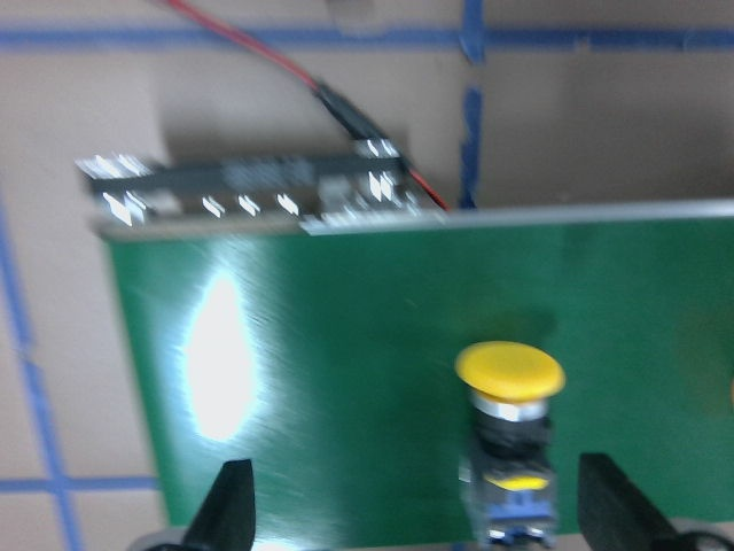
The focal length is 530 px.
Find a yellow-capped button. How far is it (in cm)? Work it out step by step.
Location: (510, 372)
Endpoints: (458, 371), (563, 371)
Size in the image = 563 - 458 = 105 px
Actual size: about 4.1 cm
Distance = focal length * actual size / size in the image = 530 * 4.1 / 105 = 20.7 cm
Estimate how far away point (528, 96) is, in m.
0.248
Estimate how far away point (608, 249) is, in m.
0.214
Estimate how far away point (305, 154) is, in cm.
25.0
